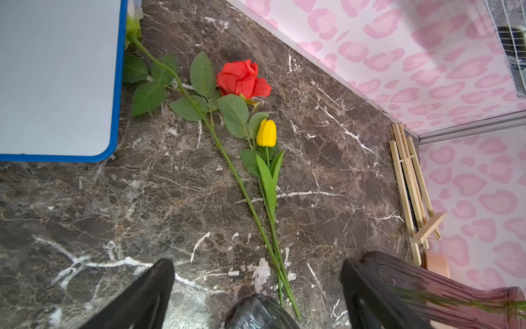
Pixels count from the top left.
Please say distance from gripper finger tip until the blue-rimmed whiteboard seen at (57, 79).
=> 25.5 cm.
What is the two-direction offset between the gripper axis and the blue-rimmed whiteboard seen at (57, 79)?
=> 20.1 cm left / 7.6 cm up.
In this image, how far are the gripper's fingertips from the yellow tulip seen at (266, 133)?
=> 23.2 cm.
